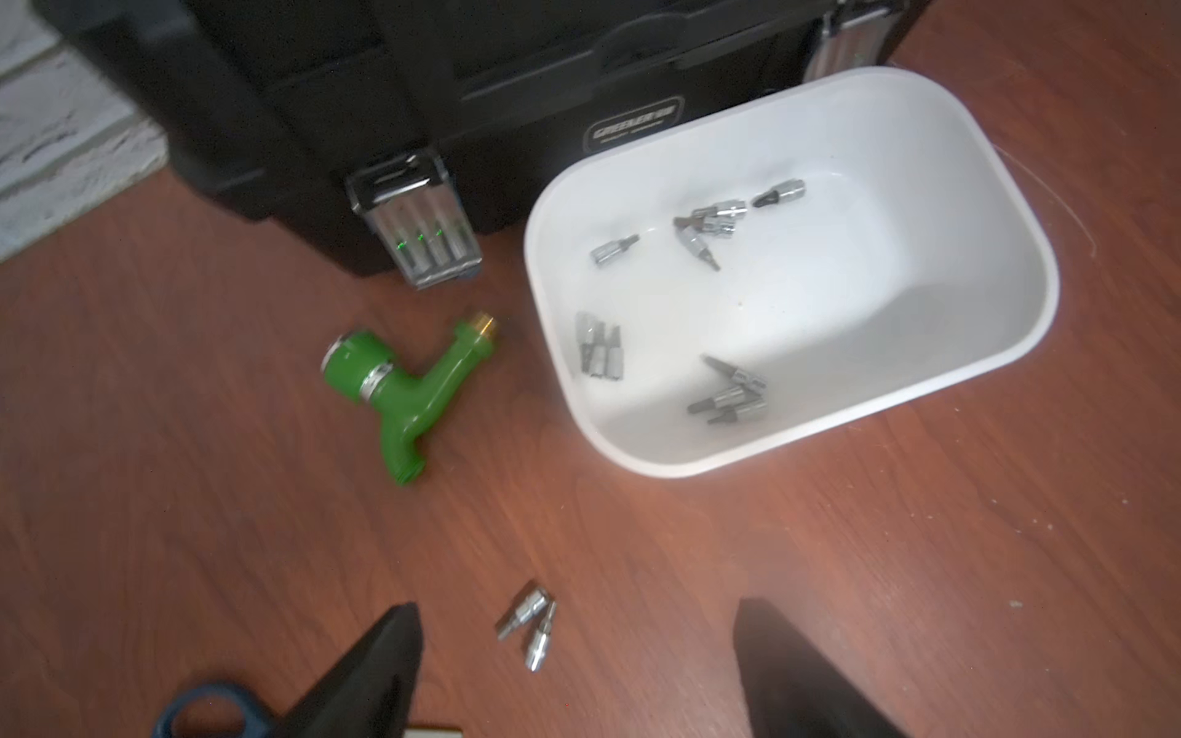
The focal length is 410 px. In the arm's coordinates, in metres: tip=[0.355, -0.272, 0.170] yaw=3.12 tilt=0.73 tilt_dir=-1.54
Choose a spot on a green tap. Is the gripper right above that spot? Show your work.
Green tap: pixel (358, 367)
Going straight down, the gripper lands at: (596, 541)
Error right in the image ≈ -0.136 m
Error up in the image ≈ 0.093 m
Image right, in the arm's axes = (cos(yaw), sin(yaw)) = (cos(3.12), sin(3.12)) = (-1.000, 0.022)
Image up, in the arm's axes = (-sin(yaw), cos(yaw)) = (-0.022, -1.000)
Move = error right × image right + error up × image up = -0.136 × (-1.000, 0.022) + 0.093 × (-0.022, -1.000) = (0.134, -0.096) m
Target = tip + move = (0.355, -0.272) + (0.134, -0.096) = (0.489, -0.368) m
Distance to move = √(0.134² + (-0.096)²) = 0.165 m
Lined up (within 0.02 m)? 0.165 ≥ 0.02, so no
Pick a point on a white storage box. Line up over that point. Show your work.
White storage box: pixel (883, 288)
Going straight down, the gripper lands at: (596, 541)
Error right in the image ≈ 0.187 m
Error up in the image ≈ 0.143 m
Image right, in the arm's axes = (cos(yaw), sin(yaw)) = (cos(3.12), sin(3.12)) = (-1.000, 0.022)
Image up, in the arm's axes = (-sin(yaw), cos(yaw)) = (-0.022, -1.000)
Move = error right × image right + error up × image up = 0.187 × (-1.000, 0.022) + 0.143 × (-0.022, -1.000) = (-0.190, -0.139) m
Target = tip + move = (0.355, -0.272) + (-0.190, -0.139) = (0.165, -0.411) m
Distance to move = √((-0.190)² + (-0.139)²) = 0.235 m
Lined up already (within 0.02 m)? 0.235 ≥ 0.02, so no
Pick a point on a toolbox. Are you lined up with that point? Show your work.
Toolbox: pixel (383, 124)
Going straight down, the gripper lands at: (596, 541)
Error right in the image ≈ -0.087 m
Error up in the image ≈ 0.170 m
Image right, in the arm's axes = (cos(yaw), sin(yaw)) = (cos(3.12), sin(3.12)) = (-1.000, 0.022)
Image up, in the arm's axes = (-sin(yaw), cos(yaw)) = (-0.022, -1.000)
Move = error right × image right + error up × image up = -0.087 × (-1.000, 0.022) + 0.170 × (-0.022, -1.000) = (0.083, -0.172) m
Target = tip + move = (0.355, -0.272) + (0.083, -0.172) = (0.438, -0.444) m
Distance to move = √(0.083² + (-0.172)²) = 0.191 m
Lined up (within 0.02 m)? 0.191 ≥ 0.02, so no
